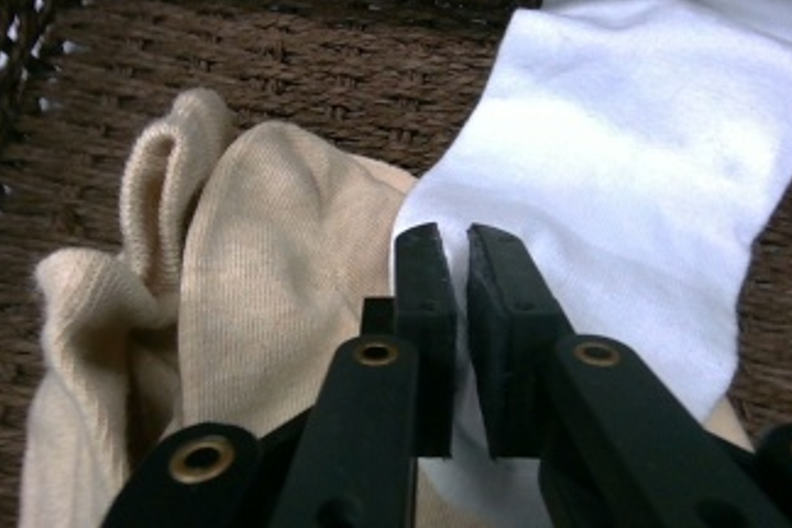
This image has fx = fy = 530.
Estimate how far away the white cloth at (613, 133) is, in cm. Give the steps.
True size: about 7.3 cm
Opposite edges: (492, 74), (771, 210)
Size in pixels = sqrt((771 - 492)^2 + (210 - 74)^2) = 310 px
Depth = focal length * true size / size in pixels = 530 * 7.3 / 310 = 12.5 cm
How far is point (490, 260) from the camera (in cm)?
9.1
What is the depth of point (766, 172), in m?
0.112
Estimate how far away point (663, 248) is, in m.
0.114
